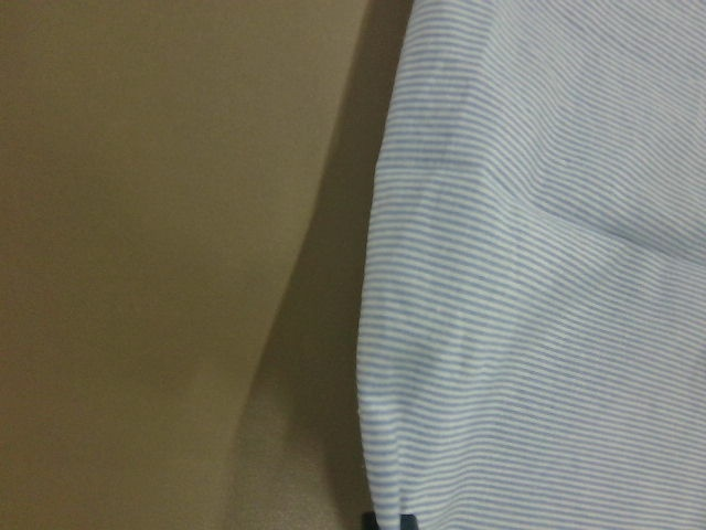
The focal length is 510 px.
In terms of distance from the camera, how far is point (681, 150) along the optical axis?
0.665ft

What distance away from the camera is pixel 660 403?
0.20 m

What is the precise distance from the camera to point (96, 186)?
5.81 inches

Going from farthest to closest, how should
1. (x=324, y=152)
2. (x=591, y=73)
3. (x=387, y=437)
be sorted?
(x=591, y=73), (x=324, y=152), (x=387, y=437)

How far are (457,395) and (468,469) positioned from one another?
0.03 metres

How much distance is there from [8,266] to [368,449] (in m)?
0.11

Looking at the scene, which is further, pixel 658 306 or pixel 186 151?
pixel 658 306

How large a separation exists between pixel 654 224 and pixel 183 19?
0.18 m

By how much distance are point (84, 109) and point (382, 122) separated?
9.1cm

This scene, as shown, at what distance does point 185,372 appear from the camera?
0.16 meters

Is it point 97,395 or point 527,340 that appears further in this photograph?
point 527,340

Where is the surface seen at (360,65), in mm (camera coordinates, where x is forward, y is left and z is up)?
(171, -2, 67)

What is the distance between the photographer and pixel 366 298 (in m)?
0.15

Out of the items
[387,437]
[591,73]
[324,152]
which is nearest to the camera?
[387,437]

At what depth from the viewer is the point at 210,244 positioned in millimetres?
160

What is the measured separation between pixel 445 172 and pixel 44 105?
115mm

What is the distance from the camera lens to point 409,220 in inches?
5.93

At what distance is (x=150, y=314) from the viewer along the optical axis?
0.15 metres

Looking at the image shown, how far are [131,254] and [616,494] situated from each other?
0.18 meters

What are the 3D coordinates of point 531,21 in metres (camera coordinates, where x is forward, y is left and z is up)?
(0.179, -0.062, 0.086)

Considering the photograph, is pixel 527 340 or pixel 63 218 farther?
pixel 527 340

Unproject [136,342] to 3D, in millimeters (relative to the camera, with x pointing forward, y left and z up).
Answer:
(153, 65, -22)

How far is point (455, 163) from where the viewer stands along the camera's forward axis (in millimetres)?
155
